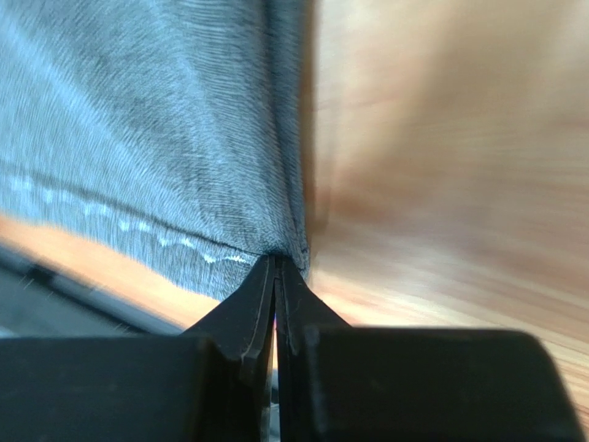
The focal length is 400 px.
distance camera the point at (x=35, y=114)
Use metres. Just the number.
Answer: 0.168
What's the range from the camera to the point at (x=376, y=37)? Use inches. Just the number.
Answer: 3.9
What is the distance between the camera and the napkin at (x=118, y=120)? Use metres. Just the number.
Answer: 0.149
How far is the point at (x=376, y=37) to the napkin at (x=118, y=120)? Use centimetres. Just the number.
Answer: 10.2
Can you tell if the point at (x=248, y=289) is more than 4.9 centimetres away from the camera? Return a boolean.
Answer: True
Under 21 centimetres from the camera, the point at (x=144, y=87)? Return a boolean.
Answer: True
